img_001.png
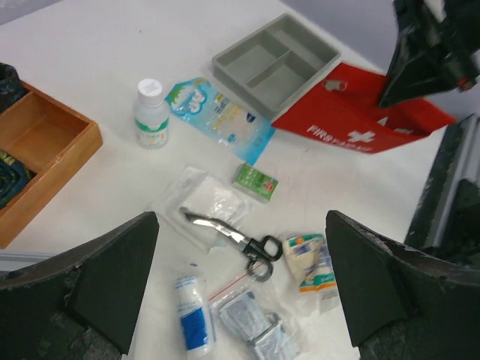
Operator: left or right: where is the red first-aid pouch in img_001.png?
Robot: right
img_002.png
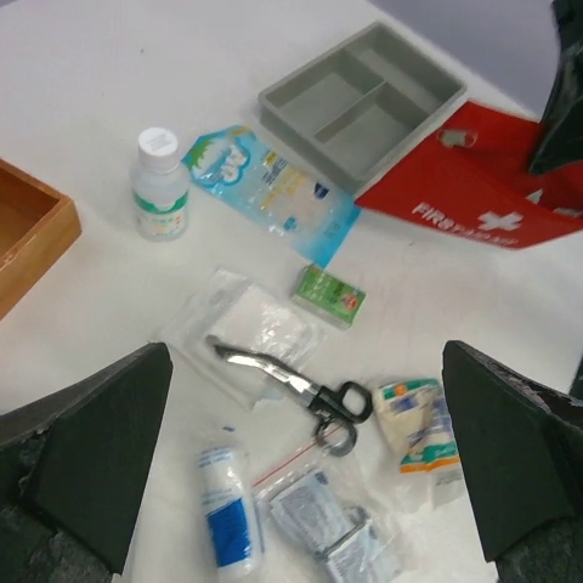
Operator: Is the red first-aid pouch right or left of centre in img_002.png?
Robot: right
